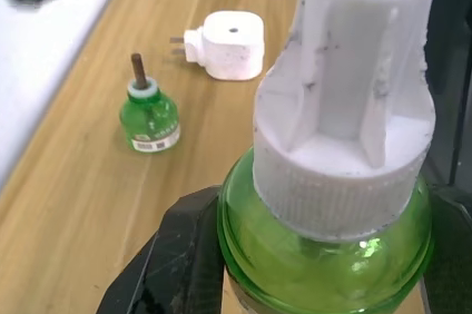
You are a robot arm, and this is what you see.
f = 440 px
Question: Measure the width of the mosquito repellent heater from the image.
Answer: 7.5 cm.

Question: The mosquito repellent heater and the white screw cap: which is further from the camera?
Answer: The mosquito repellent heater.

